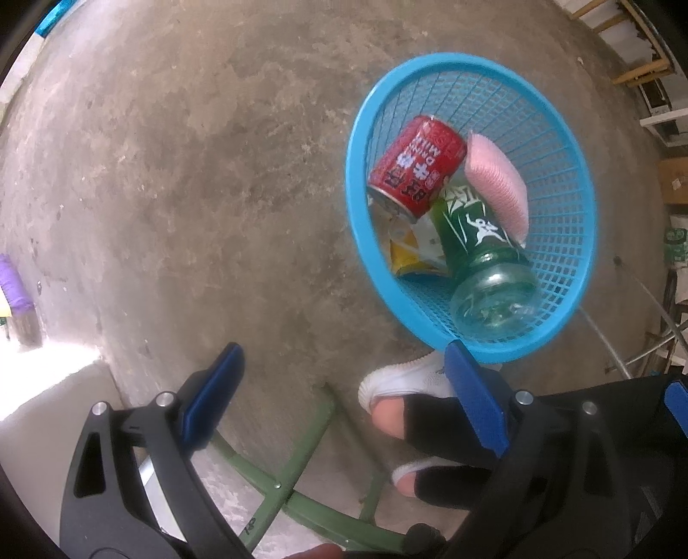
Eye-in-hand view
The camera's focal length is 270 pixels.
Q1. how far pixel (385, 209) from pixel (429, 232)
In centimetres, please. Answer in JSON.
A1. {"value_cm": 6.0}

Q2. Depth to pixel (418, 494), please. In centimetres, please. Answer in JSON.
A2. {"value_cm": 32.4}

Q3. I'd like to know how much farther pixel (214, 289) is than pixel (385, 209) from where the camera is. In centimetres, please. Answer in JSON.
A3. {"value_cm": 8.9}

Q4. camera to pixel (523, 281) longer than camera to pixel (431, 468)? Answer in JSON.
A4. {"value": false}

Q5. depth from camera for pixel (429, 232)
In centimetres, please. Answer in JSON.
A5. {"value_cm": 28.3}

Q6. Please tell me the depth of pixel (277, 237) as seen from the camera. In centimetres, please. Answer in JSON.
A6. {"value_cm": 35.5}

